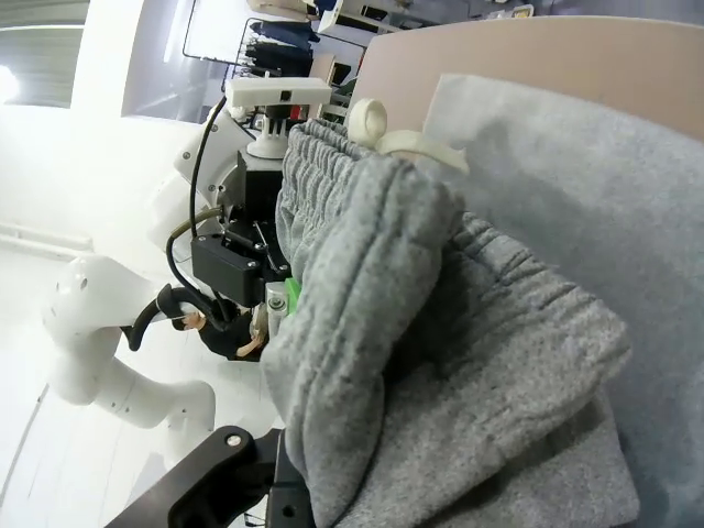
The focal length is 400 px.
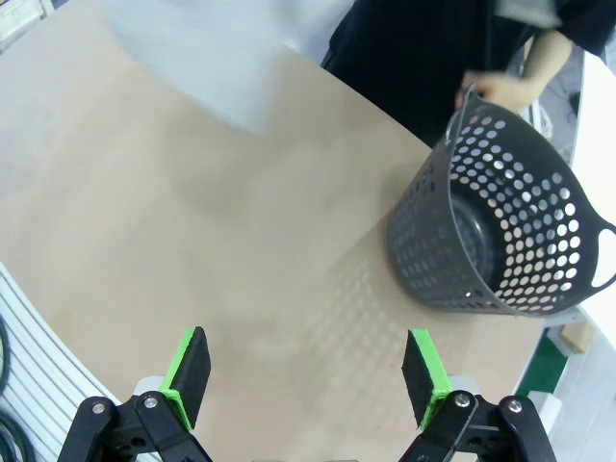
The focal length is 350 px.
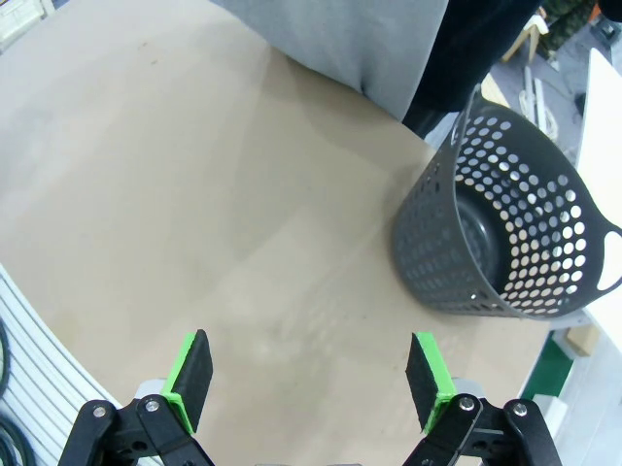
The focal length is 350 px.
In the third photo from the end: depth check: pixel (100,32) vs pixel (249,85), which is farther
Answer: pixel (100,32)
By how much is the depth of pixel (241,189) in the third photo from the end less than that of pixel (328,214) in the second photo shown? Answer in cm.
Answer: 20 cm
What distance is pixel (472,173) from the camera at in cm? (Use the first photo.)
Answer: 26 cm
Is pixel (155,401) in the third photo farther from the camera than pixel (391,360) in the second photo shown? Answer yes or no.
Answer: no
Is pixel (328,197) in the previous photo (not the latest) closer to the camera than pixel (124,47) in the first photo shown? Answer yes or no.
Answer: yes
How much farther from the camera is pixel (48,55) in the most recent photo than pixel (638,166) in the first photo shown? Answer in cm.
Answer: 34 cm
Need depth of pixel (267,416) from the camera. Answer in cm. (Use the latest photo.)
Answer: 40 cm
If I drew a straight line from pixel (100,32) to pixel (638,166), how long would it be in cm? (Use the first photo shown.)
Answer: 442 cm
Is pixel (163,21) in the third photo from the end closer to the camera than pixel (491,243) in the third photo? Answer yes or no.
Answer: no
